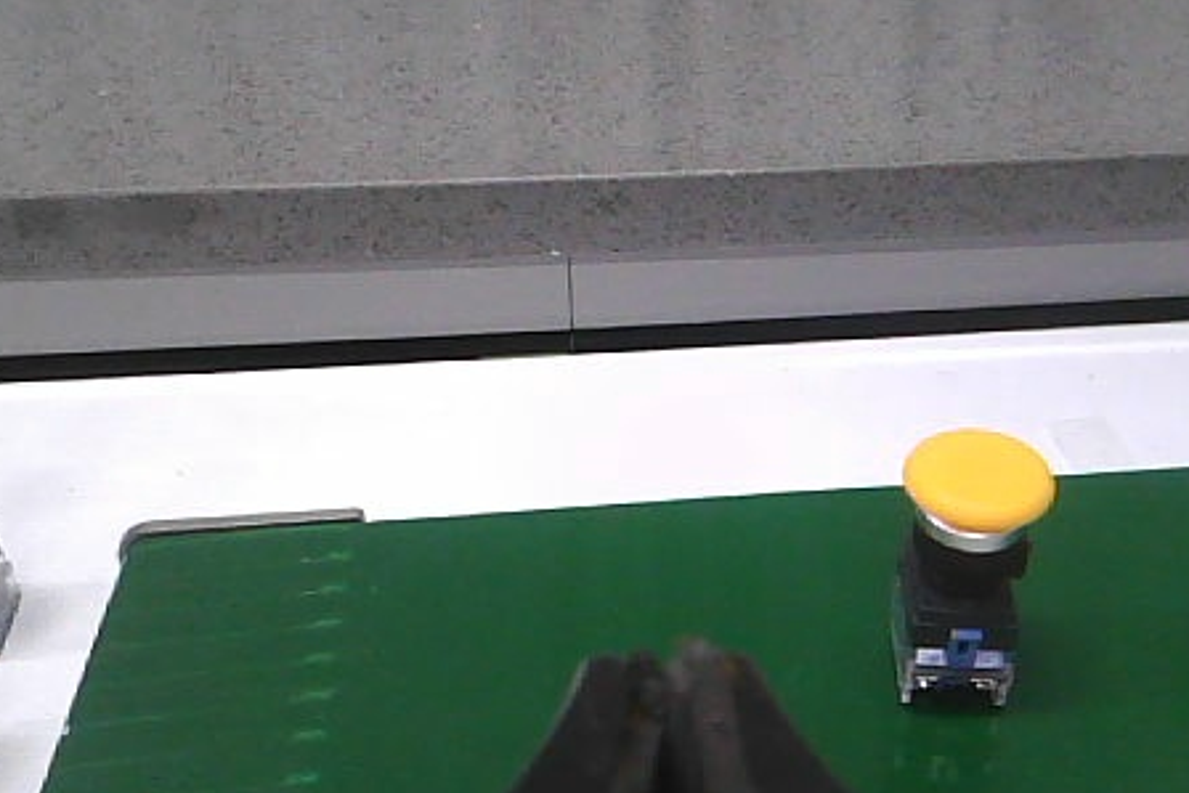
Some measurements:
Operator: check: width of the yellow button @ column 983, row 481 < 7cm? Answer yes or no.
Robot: Yes
